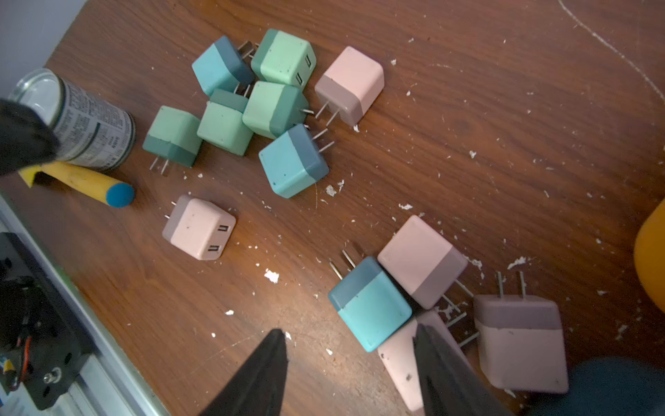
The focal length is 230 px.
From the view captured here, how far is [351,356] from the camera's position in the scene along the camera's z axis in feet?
0.595

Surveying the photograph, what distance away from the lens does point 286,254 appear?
0.211 m

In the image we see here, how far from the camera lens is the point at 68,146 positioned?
0.229 metres

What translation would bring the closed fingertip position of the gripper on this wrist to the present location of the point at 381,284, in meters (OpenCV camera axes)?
(0.027, -0.002, 0.067)

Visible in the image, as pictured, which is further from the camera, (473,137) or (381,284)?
(473,137)

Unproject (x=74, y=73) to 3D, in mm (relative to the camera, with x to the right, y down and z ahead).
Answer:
(-395, -186, 343)

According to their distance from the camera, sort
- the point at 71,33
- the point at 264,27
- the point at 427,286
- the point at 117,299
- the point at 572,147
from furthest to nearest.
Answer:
1. the point at 71,33
2. the point at 264,27
3. the point at 117,299
4. the point at 572,147
5. the point at 427,286

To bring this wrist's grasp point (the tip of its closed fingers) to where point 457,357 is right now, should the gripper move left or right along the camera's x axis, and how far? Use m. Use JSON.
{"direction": "right", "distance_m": 0.036}

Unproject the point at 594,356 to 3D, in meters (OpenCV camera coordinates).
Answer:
(0.162, 0.089, 0.150)

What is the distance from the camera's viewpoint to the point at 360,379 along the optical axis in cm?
17.6

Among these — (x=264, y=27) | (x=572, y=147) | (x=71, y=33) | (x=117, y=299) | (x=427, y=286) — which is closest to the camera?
(x=427, y=286)

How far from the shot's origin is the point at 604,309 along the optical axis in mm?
154

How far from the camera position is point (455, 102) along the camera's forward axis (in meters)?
0.207

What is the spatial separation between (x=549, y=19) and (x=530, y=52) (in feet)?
0.114

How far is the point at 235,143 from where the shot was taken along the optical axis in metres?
0.225

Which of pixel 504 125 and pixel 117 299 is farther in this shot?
pixel 117 299

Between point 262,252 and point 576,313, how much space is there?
24.1 cm

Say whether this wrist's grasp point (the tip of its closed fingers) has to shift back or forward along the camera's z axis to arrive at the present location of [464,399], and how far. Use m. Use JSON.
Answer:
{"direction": "back", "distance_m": 0.037}

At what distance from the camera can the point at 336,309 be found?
0.166 metres

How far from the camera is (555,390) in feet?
0.428

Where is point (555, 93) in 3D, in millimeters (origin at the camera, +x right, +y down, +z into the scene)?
(173, -89, 190)

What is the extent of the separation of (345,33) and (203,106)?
0.180 m

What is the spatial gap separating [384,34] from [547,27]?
0.143 m

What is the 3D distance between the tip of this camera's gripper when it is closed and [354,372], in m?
0.106

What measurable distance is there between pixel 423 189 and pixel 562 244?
0.335 feet

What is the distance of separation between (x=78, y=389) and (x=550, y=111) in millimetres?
487

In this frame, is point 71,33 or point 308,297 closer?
point 308,297
